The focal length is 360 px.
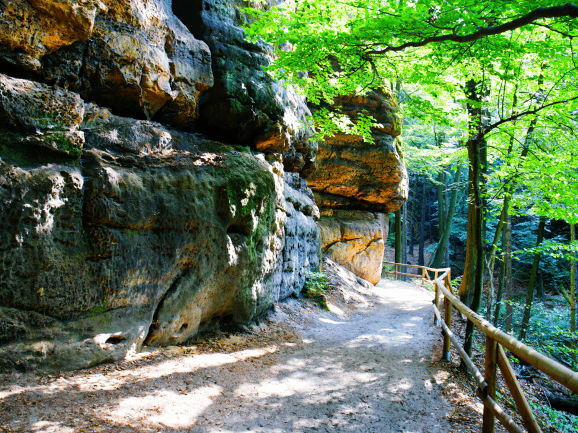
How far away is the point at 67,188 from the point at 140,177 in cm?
106

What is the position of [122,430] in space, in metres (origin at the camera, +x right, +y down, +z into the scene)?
(-1.57, 2.02, 3.40)

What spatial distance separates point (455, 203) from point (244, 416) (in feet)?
75.5

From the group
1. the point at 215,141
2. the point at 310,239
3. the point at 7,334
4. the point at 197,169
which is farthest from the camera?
the point at 310,239

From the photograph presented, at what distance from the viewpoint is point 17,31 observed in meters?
4.76

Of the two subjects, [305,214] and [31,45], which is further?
[305,214]

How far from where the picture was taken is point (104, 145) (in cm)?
576

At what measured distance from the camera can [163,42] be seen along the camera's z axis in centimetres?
707

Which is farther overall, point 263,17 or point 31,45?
point 263,17

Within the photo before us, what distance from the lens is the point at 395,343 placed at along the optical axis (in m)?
7.50

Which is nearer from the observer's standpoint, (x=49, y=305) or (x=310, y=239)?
(x=49, y=305)

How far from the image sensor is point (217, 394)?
14.8 ft

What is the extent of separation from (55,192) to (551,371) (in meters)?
5.55

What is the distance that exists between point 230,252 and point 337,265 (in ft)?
29.9

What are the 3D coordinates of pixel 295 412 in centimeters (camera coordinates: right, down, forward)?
(8, 231, 426)

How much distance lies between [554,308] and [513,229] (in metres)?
9.03

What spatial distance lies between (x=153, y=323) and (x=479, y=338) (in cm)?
850

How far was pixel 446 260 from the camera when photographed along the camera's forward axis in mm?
29244

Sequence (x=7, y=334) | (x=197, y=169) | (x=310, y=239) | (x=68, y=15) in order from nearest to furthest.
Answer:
1. (x=7, y=334)
2. (x=68, y=15)
3. (x=197, y=169)
4. (x=310, y=239)

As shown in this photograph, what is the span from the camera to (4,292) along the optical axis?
423cm

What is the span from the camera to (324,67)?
795 centimetres

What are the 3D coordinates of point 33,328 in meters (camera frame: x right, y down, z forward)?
(-3.15, 1.39, 4.41)

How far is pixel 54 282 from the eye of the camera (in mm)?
4615
